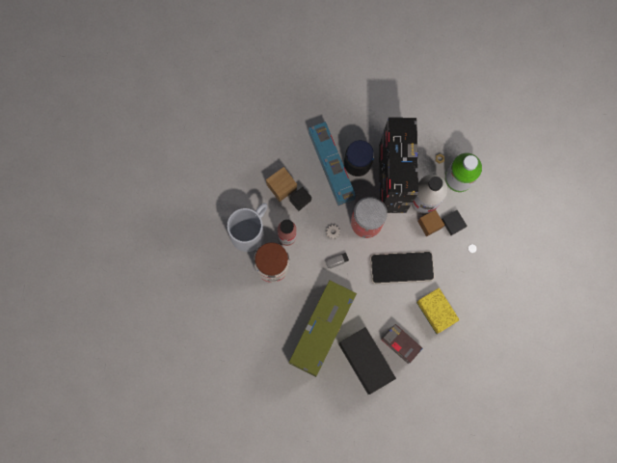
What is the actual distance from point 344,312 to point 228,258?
0.301 metres

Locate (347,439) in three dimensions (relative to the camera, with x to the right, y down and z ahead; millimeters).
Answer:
(86, 460, 2061)

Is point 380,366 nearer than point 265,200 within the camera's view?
Yes

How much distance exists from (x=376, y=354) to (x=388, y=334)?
0.060 metres

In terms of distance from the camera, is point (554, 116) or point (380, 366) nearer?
point (380, 366)

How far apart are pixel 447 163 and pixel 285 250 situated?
0.447 meters

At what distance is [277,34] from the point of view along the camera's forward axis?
88.17 inches

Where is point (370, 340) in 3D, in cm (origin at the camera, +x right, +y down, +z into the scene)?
(13.6, 23.9, 203.3)

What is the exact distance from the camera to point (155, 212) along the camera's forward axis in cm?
215.0

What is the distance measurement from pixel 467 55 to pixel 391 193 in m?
0.483

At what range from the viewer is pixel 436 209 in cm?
216.5

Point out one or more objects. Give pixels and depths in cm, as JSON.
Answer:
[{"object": "box", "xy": [402, 343], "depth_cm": 205.7}]

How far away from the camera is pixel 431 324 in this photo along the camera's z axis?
82.62 inches

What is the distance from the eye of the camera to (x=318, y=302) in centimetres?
204.3

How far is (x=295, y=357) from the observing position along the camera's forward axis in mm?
2019

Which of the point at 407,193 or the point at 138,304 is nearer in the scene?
the point at 407,193

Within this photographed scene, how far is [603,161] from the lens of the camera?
2.195 m

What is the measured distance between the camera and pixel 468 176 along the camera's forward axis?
2064mm
